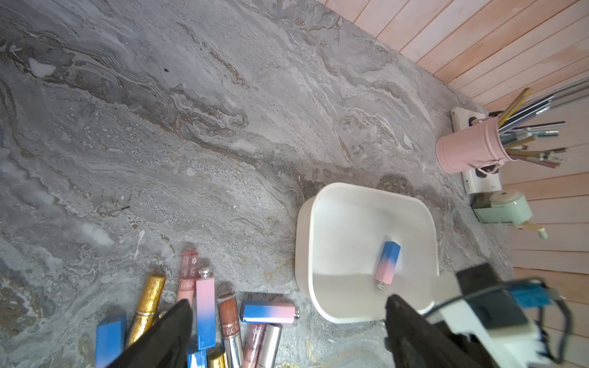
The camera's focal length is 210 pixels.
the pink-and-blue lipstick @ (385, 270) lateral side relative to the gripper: right
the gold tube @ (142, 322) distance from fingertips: 20.4 centimetres
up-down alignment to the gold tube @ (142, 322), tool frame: down: 12.1 centimetres
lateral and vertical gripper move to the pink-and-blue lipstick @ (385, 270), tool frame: right: 16.1 centimetres / down: 18.1 centimetres
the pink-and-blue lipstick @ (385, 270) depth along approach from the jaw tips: 18.6 centimetres
